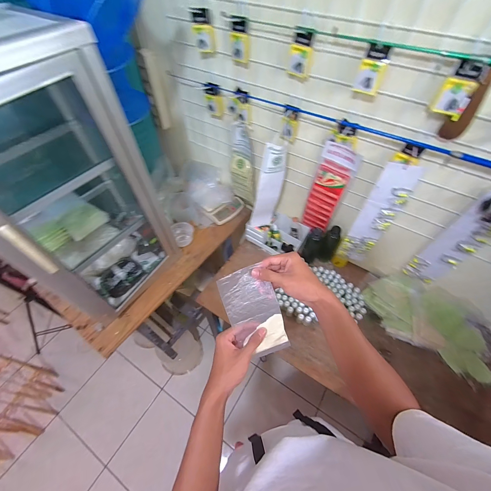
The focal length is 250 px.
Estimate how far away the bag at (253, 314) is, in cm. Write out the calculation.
Opposite edges: (241, 268), (268, 354)
Actual size ≈ 17.6 cm
Size in pixels = √((268 - 241)² + (354 - 268)²) = 90 px
Distance from the camera = focal length · actual size / size in pixels = 250 · 17.6 / 90 = 48.9 cm
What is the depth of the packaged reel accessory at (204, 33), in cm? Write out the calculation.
Opposite edges: (200, 7), (206, 54)
Actual size ≈ 13.1 cm
Size in pixels = √((206 - 200)² + (54 - 7)²) = 47 px
Distance from the camera = focal length · actual size / size in pixels = 250 · 13.1 / 47 = 69.7 cm
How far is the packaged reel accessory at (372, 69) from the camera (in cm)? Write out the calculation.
Opposite edges: (381, 44), (364, 94)
Actual size ≈ 11.9 cm
Size in pixels = √((381 - 364)² + (94 - 44)²) = 53 px
Distance from the camera = focal length · actual size / size in pixels = 250 · 11.9 / 53 = 56.1 cm
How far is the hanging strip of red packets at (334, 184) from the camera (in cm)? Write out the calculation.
Opposite edges: (345, 145), (317, 227)
Actual size ≈ 29.9 cm
Size in pixels = √((345 - 317)² + (227 - 145)²) = 87 px
Distance from the camera = focal length · actual size / size in pixels = 250 · 29.9 / 87 = 85.9 cm
